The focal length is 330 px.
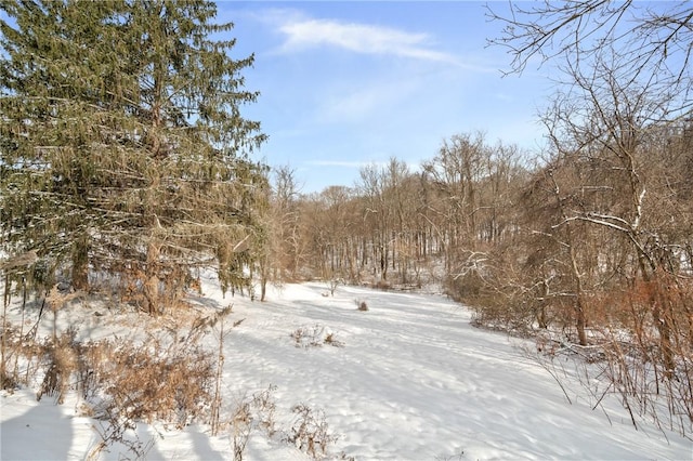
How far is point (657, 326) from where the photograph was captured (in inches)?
170

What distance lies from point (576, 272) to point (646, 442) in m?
4.80

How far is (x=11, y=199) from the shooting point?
8.10 meters

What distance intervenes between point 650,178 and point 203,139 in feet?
36.9

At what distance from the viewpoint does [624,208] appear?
267 inches

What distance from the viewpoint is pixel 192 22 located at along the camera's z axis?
10.2 m

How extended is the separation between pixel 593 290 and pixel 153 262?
39.3ft

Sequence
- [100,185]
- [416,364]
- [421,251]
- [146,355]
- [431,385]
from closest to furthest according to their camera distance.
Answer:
[146,355] < [431,385] < [416,364] < [100,185] < [421,251]

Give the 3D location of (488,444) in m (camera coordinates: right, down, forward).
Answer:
(1.70, 2.56, 3.98)

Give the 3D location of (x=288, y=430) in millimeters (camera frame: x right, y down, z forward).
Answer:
(-738, 2545, 4242)

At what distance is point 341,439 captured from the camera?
411 cm

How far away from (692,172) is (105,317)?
46.1ft

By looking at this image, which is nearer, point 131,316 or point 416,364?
point 416,364

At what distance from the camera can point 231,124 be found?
10750 millimetres

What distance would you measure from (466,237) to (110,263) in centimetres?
1573

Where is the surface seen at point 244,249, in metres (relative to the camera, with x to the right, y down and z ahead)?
(-3.32, 0.61, 10.80)

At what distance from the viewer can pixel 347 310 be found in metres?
16.4

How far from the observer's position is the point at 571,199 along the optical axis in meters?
7.82

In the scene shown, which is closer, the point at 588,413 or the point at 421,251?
the point at 588,413

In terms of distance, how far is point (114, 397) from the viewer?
3.85m

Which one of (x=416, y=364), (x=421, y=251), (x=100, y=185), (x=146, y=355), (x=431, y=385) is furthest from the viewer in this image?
(x=421, y=251)

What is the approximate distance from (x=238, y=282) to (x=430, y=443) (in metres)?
8.29

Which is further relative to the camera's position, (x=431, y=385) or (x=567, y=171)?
(x=567, y=171)
